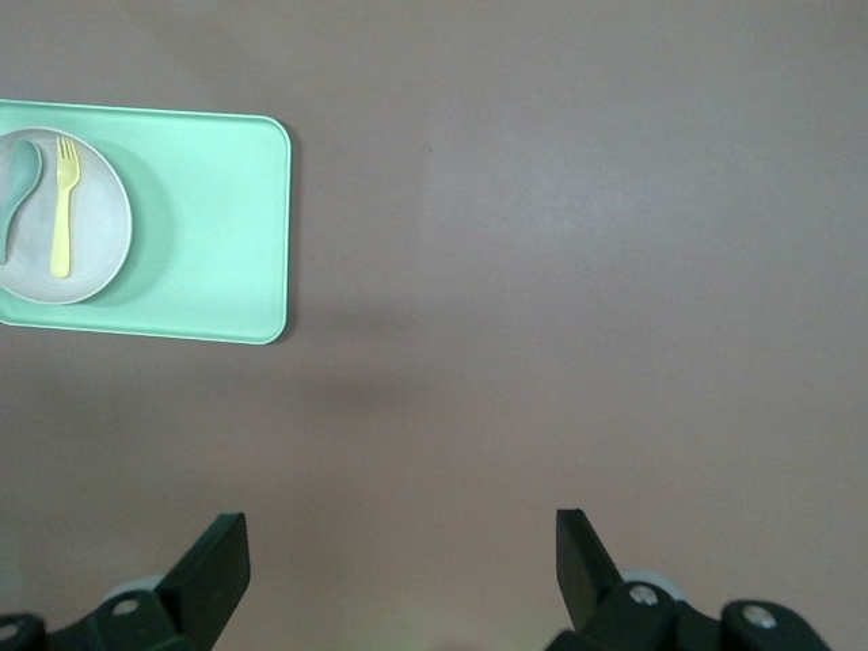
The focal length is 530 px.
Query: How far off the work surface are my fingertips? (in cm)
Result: 47.3 cm
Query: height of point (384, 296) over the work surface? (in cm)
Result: 0.0 cm
